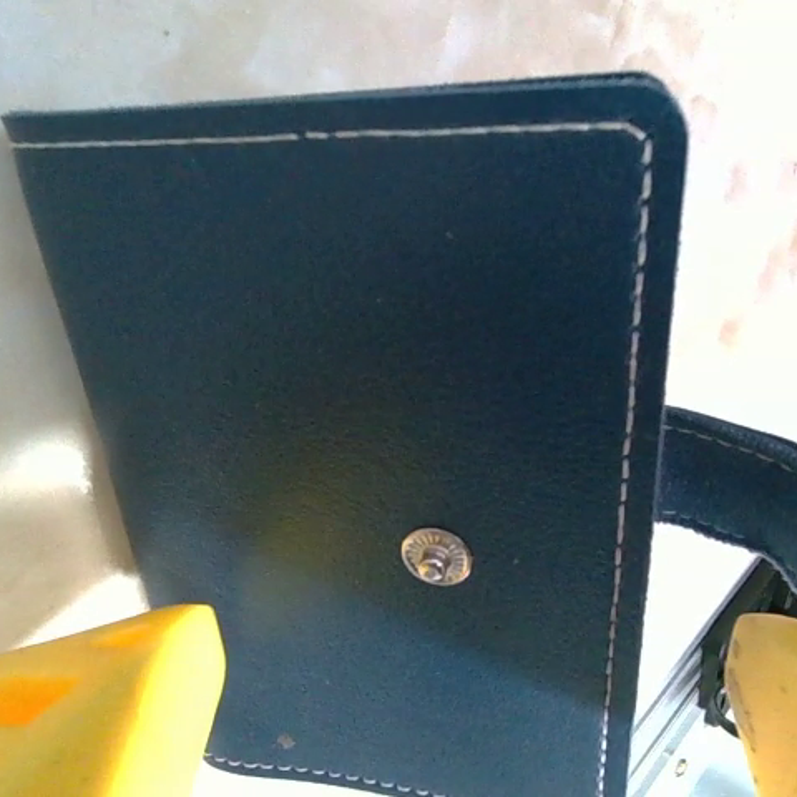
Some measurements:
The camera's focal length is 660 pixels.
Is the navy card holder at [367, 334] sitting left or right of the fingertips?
left
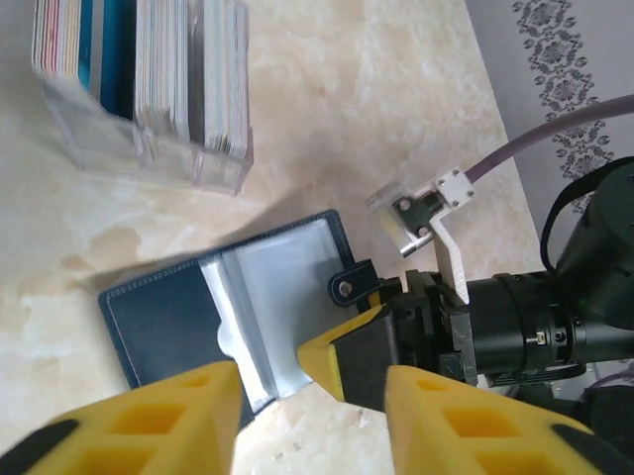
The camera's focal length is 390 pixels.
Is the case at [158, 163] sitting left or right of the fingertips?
left
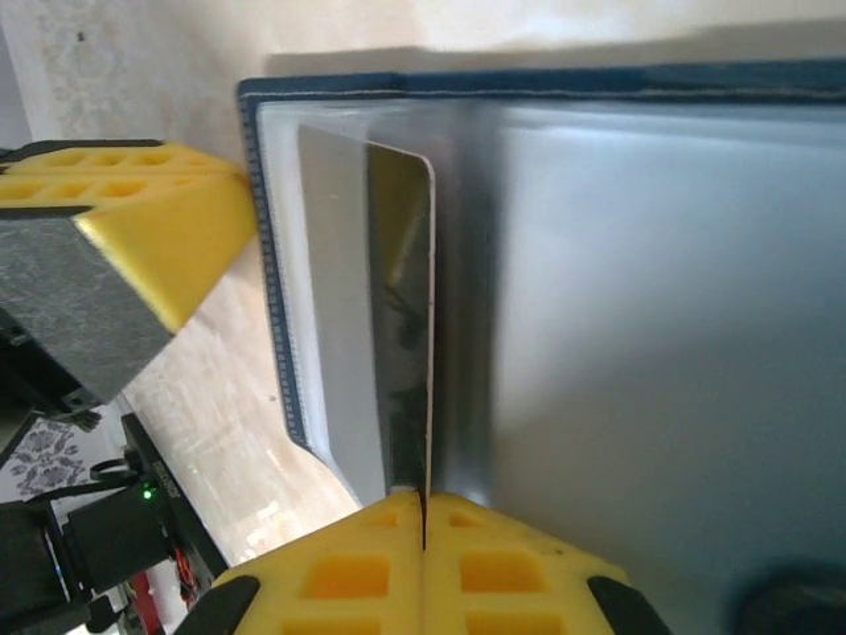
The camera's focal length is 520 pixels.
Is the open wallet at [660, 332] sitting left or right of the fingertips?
right
